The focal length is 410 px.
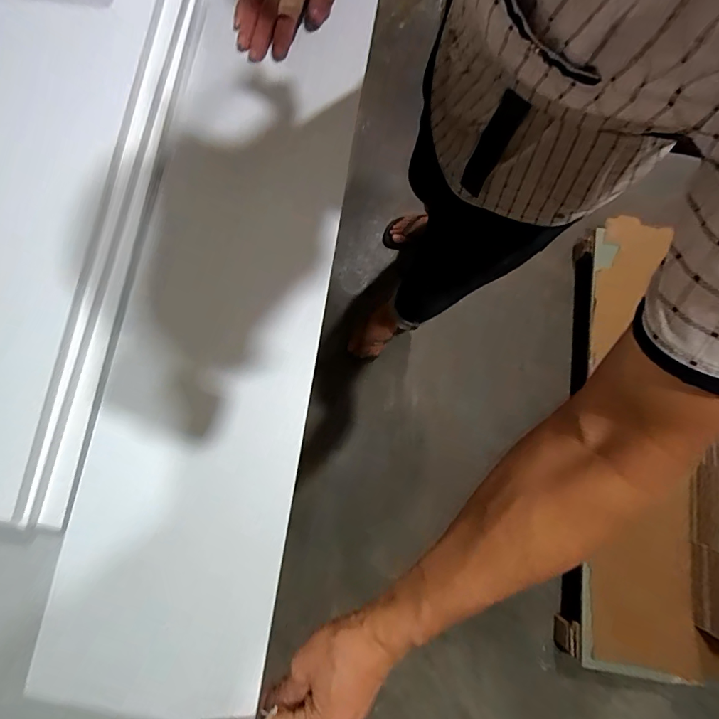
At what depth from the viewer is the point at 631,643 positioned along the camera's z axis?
1.220 m

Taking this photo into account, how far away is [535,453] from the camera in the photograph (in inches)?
12.79

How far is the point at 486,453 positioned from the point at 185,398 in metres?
1.152

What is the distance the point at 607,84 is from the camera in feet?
0.755

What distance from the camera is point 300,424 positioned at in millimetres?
393

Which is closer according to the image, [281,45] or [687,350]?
[687,350]

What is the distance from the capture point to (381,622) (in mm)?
342

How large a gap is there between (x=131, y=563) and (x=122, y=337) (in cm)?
20.8

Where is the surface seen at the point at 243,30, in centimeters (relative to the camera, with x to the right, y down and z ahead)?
(-13.3, -37.5, 42.7)

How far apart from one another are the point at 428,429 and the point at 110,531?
1116 mm

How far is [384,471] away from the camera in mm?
1329

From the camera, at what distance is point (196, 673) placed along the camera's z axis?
0.366 m

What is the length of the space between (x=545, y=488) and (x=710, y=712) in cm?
166.6

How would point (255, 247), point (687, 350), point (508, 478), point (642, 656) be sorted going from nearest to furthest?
point (687, 350) → point (508, 478) → point (255, 247) → point (642, 656)

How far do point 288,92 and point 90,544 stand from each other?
50.3cm

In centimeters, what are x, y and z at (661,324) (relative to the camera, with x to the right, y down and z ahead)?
(14.8, -1.9, 22.0)

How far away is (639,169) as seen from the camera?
451mm

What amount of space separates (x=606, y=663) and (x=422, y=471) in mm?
638

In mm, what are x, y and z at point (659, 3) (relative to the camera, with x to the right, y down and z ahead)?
(124, -149, 172)

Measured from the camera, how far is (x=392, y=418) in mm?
1380

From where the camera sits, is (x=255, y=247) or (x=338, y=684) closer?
(x=338, y=684)

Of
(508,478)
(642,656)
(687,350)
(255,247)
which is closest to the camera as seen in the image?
(687,350)

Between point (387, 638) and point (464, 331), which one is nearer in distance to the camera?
point (387, 638)
